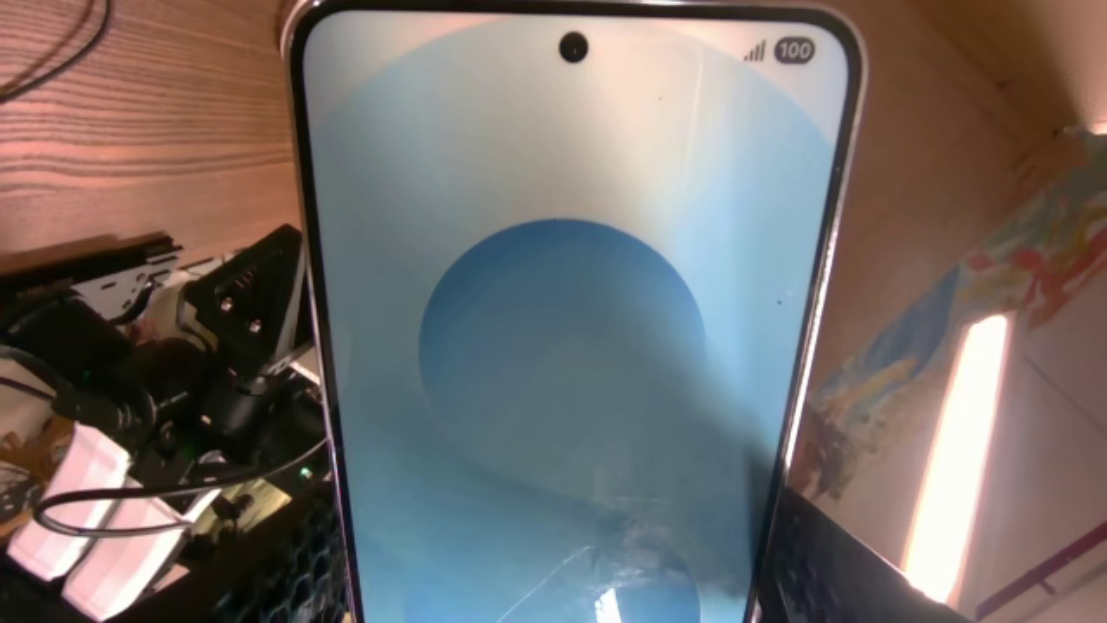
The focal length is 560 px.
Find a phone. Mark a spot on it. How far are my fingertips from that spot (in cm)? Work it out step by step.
Where the fingertips would meet: at (549, 511), depth ≈ 9.5 cm
Phone: at (575, 156), depth ≈ 7.1 cm
Forward = object depth - fingertip depth = 7.1 - 9.5 = -2.4 cm
Right of the fingertips ≈ 0.4 cm
Down from the fingertips ≈ -5.4 cm
Distance = sqrt(forward^2 + right^2 + down^2) = sqrt((-2.4)^2 + 0.4^2 + (-5.4)^2) = 5.9 cm
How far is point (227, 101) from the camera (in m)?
0.489
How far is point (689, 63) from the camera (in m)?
0.067
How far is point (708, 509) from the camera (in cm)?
8.7
